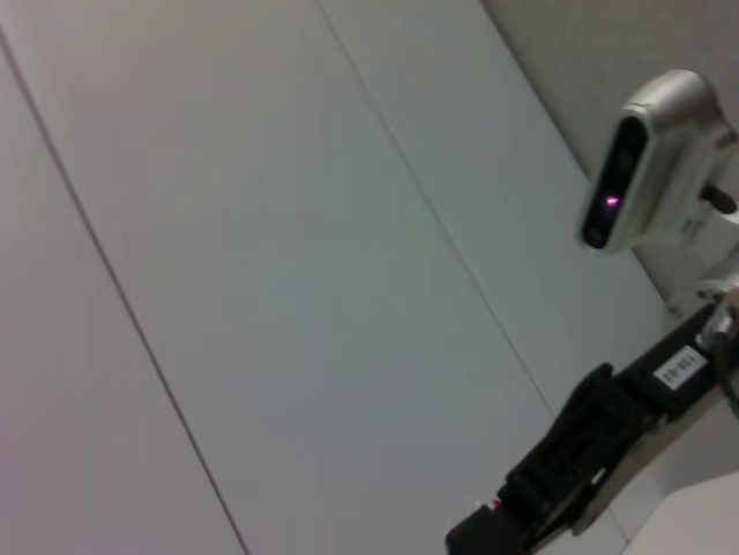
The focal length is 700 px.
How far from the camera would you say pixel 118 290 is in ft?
1.570

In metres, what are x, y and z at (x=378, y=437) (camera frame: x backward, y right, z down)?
(-0.544, 0.013, 0.121)

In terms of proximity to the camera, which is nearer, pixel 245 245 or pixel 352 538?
pixel 352 538

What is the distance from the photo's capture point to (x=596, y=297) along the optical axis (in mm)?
760

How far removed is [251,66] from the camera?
0.636m

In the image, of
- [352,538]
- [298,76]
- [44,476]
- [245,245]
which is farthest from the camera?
[298,76]

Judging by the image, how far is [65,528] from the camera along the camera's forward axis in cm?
39.6

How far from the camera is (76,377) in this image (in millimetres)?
437

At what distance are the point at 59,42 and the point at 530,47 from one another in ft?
1.687

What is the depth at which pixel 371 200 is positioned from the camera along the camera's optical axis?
0.648 m

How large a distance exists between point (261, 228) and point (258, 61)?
0.174 meters

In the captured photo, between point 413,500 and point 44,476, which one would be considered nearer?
point 44,476

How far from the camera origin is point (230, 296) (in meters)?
0.525

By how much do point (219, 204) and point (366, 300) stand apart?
14.5cm

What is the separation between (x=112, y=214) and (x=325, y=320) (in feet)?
0.584

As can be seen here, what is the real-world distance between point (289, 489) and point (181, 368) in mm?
111

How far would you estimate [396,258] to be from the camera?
24.97 inches

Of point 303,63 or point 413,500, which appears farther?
point 303,63

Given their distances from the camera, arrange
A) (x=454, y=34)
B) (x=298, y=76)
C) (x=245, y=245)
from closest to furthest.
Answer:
(x=245, y=245) → (x=298, y=76) → (x=454, y=34)

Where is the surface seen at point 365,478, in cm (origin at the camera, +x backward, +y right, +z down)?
(-52.2, 0.3, 14.6)

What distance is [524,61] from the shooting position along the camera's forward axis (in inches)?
32.70

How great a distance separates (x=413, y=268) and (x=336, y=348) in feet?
0.410

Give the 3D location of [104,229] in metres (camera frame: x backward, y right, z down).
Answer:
(-0.491, -0.178, -0.035)
